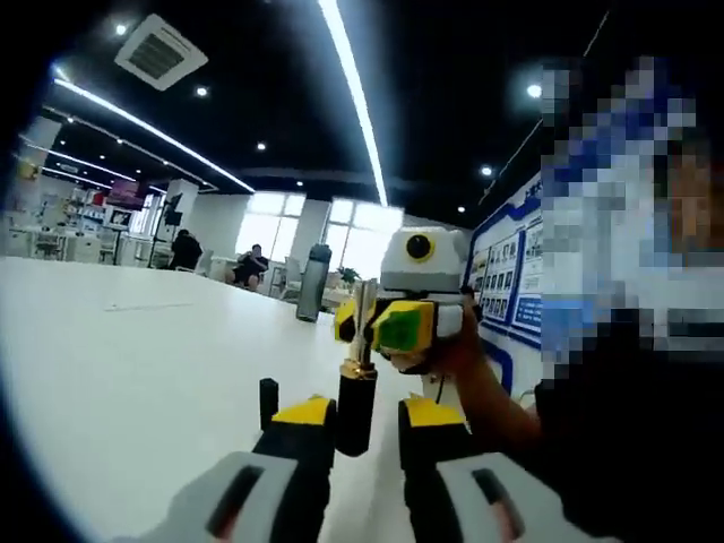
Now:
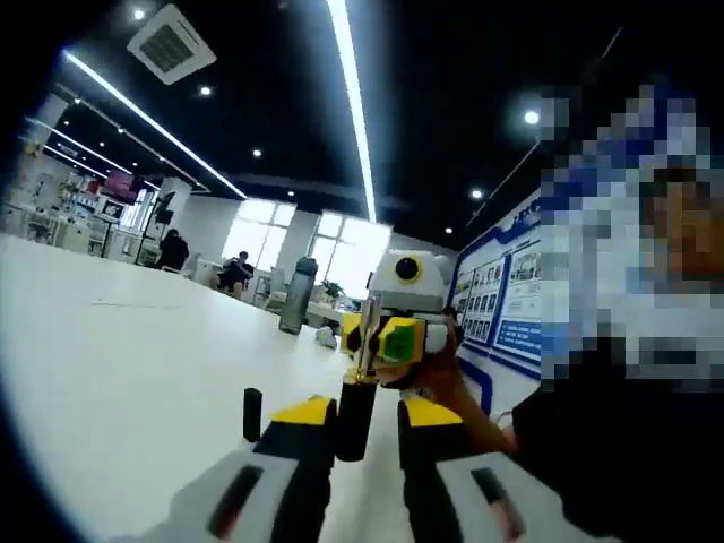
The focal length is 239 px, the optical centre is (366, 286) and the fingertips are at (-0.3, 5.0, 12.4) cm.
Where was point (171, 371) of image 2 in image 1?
[185, 368]
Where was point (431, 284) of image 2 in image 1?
[445, 262]
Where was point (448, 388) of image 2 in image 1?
[469, 368]
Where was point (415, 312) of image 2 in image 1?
[430, 293]
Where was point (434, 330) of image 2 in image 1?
[447, 312]
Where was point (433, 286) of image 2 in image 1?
[448, 264]
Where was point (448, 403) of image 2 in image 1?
[470, 384]
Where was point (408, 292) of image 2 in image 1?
[421, 271]
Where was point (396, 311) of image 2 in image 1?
[409, 293]
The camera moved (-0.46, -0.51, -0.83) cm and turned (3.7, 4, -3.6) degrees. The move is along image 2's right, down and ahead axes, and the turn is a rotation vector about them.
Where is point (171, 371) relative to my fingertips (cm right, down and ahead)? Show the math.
In image 1: (185, 368)
Lens distortion: too large to triangulate
Depth by eye: about 20.9 cm
Right of the camera: about -24.3 cm
Down from the camera: about 10.6 cm
From the fingertips = (right, down, depth) - fingertips = (-24.3, 10.6, 20.9) - (-0.3, 5.0, 12.4) = (-24.0, 5.6, 8.5) cm
Would the fingertips close on that exact spot? no
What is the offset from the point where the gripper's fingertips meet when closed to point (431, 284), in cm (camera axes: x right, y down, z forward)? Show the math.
In image 1: (445, 262)
Lens distortion: small
Corrected for the turn = (445, 262) rotated by (-3.7, -4, 3.6) degrees = (427, 282)
Disparity in x = 427 - 431 = -4 px, too small to triangulate
Depth by eye: about 22.3 cm
Right of the camera: about 6.3 cm
Down from the camera: about -0.2 cm
From the fingertips = (right, down, depth) - fingertips = (6.3, -0.2, 22.3) - (-0.3, 5.0, 12.4) = (6.6, -5.2, 9.9) cm
Would the fingertips close on that exact spot? no
